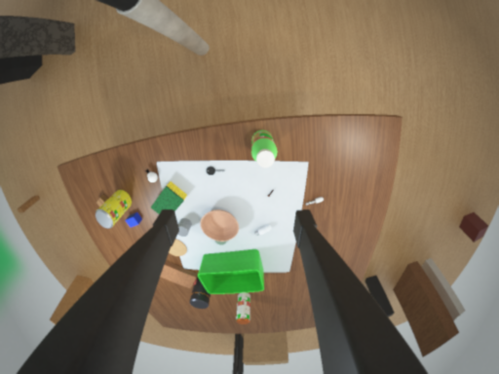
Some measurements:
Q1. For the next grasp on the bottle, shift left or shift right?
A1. Right

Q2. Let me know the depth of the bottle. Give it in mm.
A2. 352 mm

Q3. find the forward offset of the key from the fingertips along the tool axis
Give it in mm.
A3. 370 mm

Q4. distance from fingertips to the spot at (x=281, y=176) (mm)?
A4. 403 mm

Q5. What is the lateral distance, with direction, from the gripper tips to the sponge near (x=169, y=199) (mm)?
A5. 210 mm to the left

